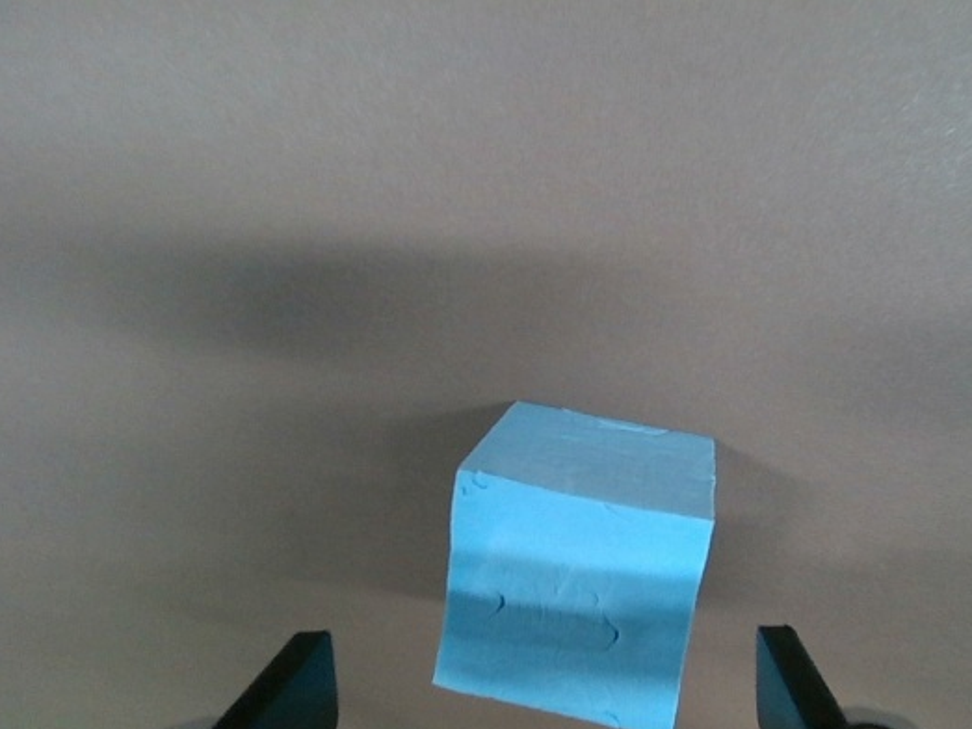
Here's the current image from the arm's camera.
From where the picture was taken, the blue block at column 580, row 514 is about 15.1 cm away.
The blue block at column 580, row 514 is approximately 5.4 cm in width.
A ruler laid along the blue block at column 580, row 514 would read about 7.8 cm.
